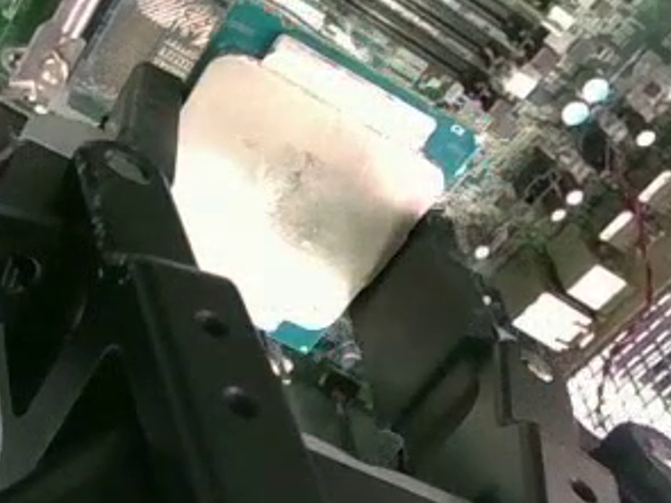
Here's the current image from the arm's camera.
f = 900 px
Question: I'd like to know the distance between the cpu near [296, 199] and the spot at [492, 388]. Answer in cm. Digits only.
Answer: 4.4

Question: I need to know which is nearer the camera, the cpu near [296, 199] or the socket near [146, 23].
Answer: cpu

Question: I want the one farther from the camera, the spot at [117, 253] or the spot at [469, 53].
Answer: spot at [469, 53]

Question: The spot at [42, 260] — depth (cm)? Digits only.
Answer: 10.2

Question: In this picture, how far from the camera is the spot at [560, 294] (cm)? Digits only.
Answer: 31.5

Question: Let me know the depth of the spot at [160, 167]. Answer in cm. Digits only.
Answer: 11.7

